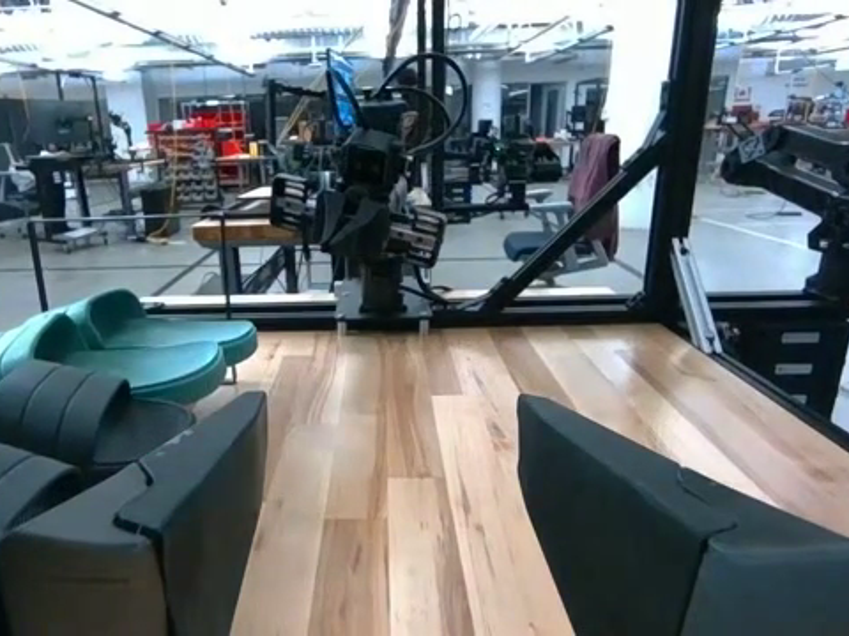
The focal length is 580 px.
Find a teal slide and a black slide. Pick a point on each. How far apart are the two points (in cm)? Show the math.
Teal slide: pixel (115, 325), depth ~ 56.2 cm
Black slide: pixel (64, 414), depth ~ 34.9 cm
Gap in the image plane ~ 7.6 cm
Depth gap = 56.2 - 34.9 = 21.3 cm
Straight-line distance = sqrt(gap in the image plane**2 + depth gap**2) = sqrt(7.6**2 + 21.3**2) = 22.6 cm
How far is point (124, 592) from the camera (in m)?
0.051
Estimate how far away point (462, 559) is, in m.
0.352
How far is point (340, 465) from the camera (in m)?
0.456
